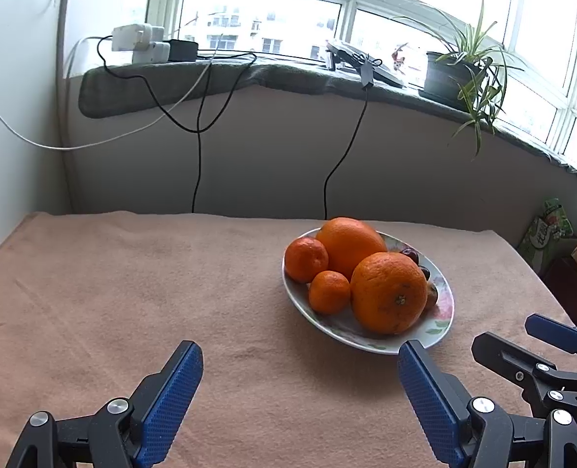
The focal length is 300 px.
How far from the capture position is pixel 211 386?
202mm

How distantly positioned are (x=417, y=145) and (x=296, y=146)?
0.784 ft

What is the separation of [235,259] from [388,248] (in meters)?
0.179

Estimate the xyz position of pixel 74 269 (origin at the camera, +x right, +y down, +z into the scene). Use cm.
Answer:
(-24.0, 3.3, 27.5)

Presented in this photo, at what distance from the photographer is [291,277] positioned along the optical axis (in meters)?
0.269

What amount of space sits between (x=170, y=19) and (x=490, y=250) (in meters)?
1.266

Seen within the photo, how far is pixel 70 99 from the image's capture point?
386 mm

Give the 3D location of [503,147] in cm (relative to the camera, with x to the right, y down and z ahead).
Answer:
(49.9, -21.9, 56.0)

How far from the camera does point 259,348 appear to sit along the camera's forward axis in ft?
0.786

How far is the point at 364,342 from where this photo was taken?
22.8cm

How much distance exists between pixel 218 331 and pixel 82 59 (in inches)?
21.28

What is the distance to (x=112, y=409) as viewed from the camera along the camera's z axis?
6.5 centimetres

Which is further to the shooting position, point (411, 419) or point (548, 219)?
point (548, 219)

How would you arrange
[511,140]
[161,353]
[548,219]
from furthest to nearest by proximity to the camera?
[548,219] → [511,140] → [161,353]

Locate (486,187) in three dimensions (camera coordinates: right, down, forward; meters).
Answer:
(0.477, -0.126, 0.617)

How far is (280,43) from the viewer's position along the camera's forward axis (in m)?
1.105

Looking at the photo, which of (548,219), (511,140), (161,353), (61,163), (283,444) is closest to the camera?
(283,444)

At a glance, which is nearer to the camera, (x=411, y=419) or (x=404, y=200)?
(x=411, y=419)

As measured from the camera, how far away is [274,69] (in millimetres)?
433

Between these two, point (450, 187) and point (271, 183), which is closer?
point (271, 183)

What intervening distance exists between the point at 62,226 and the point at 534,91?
2217mm

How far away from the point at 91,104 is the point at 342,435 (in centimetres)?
56.4

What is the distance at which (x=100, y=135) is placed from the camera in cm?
43.5
